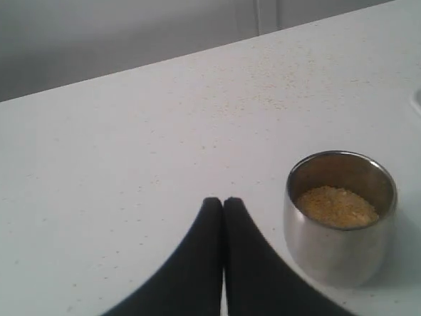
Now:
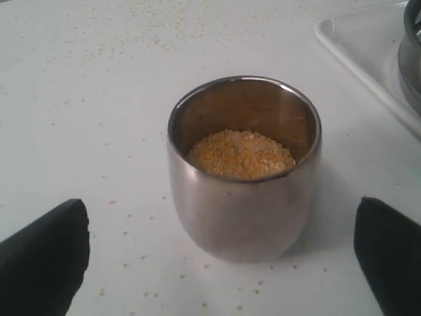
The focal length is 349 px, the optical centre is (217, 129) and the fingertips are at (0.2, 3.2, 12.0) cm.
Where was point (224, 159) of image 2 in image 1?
[322, 208]
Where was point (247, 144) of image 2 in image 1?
[341, 198]
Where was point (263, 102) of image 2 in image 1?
[355, 170]
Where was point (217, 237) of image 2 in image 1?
[315, 263]
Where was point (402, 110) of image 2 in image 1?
out of view
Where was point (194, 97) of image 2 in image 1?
[305, 164]
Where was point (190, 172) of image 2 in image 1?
[299, 217]
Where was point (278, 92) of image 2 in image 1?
[367, 166]
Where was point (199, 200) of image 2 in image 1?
[304, 236]
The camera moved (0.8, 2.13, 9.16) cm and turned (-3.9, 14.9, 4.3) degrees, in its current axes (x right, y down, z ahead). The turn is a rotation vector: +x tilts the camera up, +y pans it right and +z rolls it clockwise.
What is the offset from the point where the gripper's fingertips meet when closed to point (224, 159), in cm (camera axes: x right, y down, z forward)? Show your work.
In image 1: (322, 208)
Lens distortion: small
Without the rotation = (322, 208) rotated by (3.9, -14.9, -4.3) degrees = (232, 176)
Shift in y = 176 − 159 = 17 px
Pixels from centre = 176 − 129 = 47 px
Depth = (focal length × move down − pixels from centre × move ahead) ÷ shift = (349 × 2.13 − 47 × 9.16) ÷ 17 = (743.37 − 430.52) ÷ 17 = 312.85 ÷ 17 = 18.4 cm
Right of the camera = (x − centre x) × depth ÷ focal length = (224 − 217) × 18.4 ÷ 349 = 0.4 cm
Down from the camera = (y − centre y) × depth ÷ focal length = (159 − 129) × 18.4 ÷ 349 = 1.6 cm
Offset = (right, down, depth) − fingertips = (0.4, 1.6, 18.4) − (0.2, 3.2, 12.0) = (0.2, -1.6, 6.4) cm
Between the fingers? no
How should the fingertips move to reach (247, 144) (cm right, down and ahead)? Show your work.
In image 1: (341, 198)
Lens distortion: small
Without the rotation = (341, 198) rotated by (3.9, -14.9, -4.3) degrees = (248, 165)
Shift in y = 165 − 144 = 21 px
Pixels from centre = 165 − 129 = 36 px
Depth = (focal length × move down − pixels from centre × move ahead) ÷ shift = (349 × 2.13 − 36 × 9.16) ÷ 21 = (743.37 − 329.76) ÷ 21 = 413.61 ÷ 21 = 19.7 cm
Right of the camera = (x − centre x) × depth ÷ focal length = (247 − 217) × 19.7 ÷ 349 = 1.7 cm
Down from the camera = (y − centre y) × depth ÷ focal length = (144 − 129) × 19.7 ÷ 349 = 0.8 cm
Offset = (right, down, depth) − fingertips = (1.7, 0.8, 19.7) − (0.2, 3.2, 12.0) = (1.5, -2.4, 7.7) cm
Between the fingers? no
